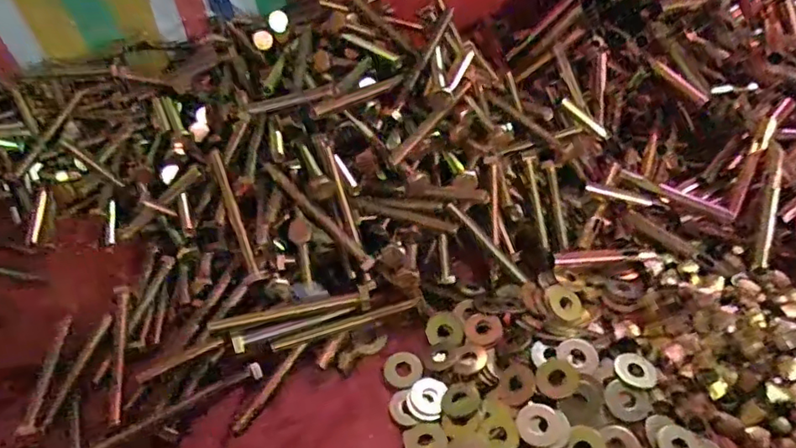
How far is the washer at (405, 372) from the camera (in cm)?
36.1
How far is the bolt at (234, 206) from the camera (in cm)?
39.9
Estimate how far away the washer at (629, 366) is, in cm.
33.4
